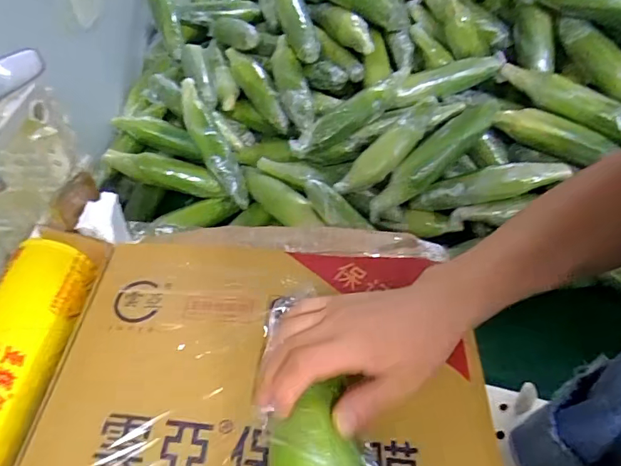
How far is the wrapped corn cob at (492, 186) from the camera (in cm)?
73.6
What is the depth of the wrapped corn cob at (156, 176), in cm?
84.9
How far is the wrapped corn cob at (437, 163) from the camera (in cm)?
76.3
